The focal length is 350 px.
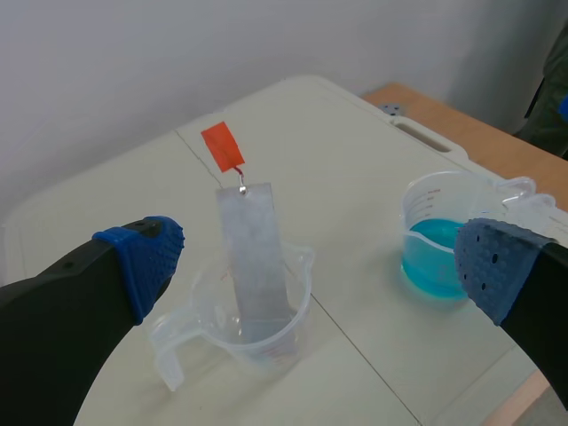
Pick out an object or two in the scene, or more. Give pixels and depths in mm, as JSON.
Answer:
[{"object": "plate", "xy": [253, 267], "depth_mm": 284}]

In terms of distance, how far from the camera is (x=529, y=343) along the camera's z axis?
0.08 metres

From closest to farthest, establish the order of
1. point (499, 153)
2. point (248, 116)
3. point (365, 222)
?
point (365, 222), point (248, 116), point (499, 153)

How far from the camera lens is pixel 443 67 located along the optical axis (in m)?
1.06

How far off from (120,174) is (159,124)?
0.705 feet

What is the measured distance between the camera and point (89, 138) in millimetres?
634

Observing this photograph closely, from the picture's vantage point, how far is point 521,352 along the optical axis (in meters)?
0.28

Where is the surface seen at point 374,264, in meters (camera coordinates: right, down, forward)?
(0.090, 0.045, 0.357)

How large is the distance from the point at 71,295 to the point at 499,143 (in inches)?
34.89

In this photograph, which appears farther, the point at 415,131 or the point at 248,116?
the point at 248,116

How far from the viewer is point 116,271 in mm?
85

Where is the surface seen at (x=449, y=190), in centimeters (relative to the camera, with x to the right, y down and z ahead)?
(15.2, -2.8, 32.4)

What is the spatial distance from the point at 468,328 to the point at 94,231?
436mm

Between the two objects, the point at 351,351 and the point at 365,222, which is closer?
the point at 351,351

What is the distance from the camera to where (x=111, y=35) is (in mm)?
561

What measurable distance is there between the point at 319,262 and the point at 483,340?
0.16 meters

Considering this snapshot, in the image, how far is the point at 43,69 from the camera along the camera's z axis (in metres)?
0.54

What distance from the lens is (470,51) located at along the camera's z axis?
109.3 cm
